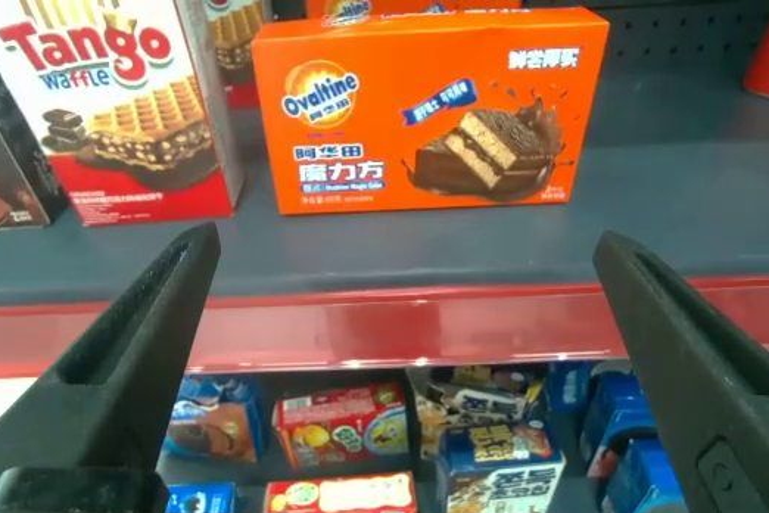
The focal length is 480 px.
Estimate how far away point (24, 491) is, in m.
0.060
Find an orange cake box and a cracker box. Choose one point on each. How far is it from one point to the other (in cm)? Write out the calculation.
Orange cake box: pixel (425, 105), depth ≈ 25.1 cm
Cracker box: pixel (114, 90), depth ≈ 24.0 cm
Offset in the image plane ≈ 15.8 cm
Depth offset = 25.1 - 24.0 = 1.1 cm
Distance = √(offset in the image plane² + depth offset²) = √(15.8² + 1.1²) = 15.8 cm
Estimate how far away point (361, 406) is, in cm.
56.6
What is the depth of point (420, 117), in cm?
25.5
